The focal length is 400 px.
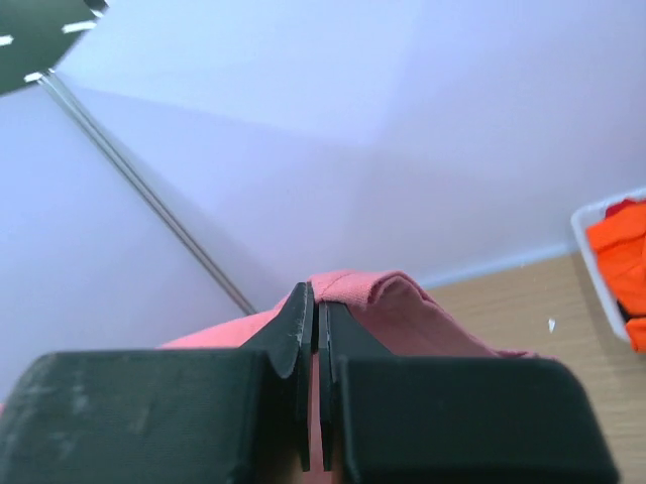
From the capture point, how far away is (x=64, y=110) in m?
1.001

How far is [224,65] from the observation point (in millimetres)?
841

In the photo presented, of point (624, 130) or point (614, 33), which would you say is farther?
point (624, 130)

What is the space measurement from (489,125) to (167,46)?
0.697m

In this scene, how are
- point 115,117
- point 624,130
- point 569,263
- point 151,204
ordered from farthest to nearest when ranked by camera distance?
point 151,204, point 115,117, point 569,263, point 624,130

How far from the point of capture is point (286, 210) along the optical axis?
1.035 meters

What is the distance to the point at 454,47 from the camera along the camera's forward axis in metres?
0.701

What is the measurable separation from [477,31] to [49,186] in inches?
38.40

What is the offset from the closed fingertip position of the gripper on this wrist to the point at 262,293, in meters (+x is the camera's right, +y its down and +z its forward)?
(-0.194, 0.150, 1.118)

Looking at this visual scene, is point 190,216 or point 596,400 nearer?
point 596,400

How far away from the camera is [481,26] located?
671 mm

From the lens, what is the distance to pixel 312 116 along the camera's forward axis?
857mm

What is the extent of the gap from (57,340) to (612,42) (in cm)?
119.4

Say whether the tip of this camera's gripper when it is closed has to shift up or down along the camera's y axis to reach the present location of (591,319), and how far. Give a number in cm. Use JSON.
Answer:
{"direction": "down", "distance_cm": 11.9}

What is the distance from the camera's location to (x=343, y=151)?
0.888 m

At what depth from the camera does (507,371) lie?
3.3cm

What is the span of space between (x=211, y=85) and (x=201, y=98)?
0.147 feet

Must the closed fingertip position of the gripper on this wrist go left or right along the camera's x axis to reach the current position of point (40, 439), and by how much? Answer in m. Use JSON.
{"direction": "left", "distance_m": 0.019}

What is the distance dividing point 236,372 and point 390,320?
0.117m

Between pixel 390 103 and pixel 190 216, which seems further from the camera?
pixel 190 216

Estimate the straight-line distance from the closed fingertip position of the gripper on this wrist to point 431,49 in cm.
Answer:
70.2

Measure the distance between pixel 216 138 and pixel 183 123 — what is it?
0.298 ft

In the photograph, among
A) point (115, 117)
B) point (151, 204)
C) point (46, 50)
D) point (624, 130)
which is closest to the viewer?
point (624, 130)

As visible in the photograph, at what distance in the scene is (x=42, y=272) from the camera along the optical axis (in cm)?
86.2

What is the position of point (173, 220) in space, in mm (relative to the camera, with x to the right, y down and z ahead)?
(-446, -63, 1162)

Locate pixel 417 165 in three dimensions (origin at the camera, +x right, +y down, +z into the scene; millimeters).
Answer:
(202, -165, 858)

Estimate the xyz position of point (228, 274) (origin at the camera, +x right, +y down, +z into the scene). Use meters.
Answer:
(-0.305, 0.105, 1.259)
